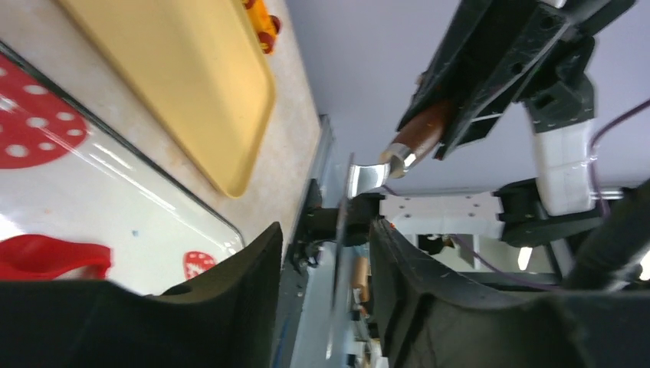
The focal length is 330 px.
Prompt: Looking at the image, how far left or right of the fingertips is the handle at (418, 137)? Round it. Use a full sentence.
Response: The lateral move that lines the hand up with the handle at (418, 137) is 6 centimetres to the right.

Prompt: How far to go forward till I'm level with the handle at (418, 137)? Round it. Use a full sentence.
Response: Along the tool axis, the handle at (418, 137) sits beyond the tool tip by 8 centimetres.

